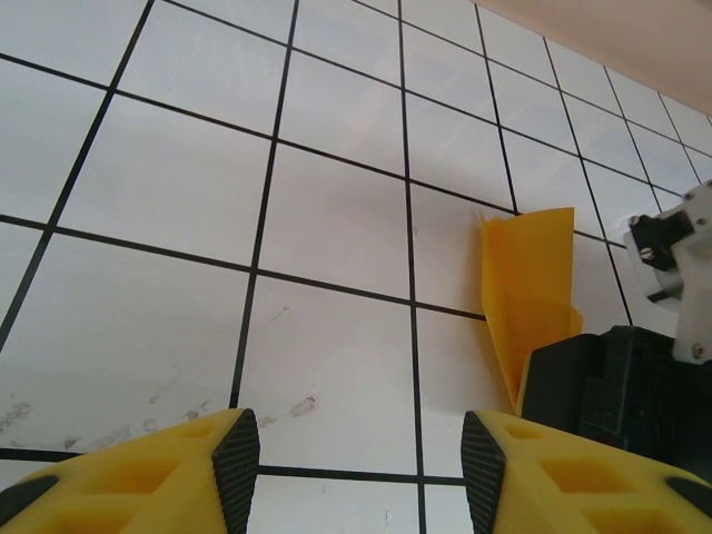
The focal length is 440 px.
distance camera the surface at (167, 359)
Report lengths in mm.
approx. 205 mm
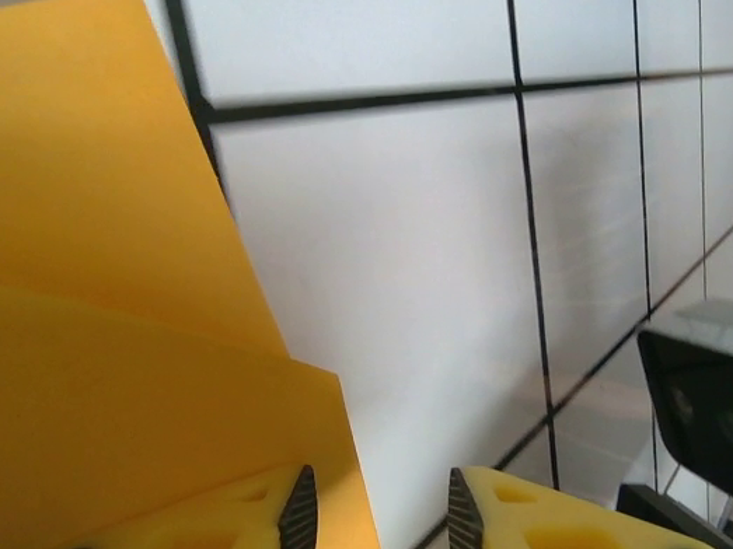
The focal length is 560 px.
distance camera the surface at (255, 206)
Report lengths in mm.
approx. 92 mm
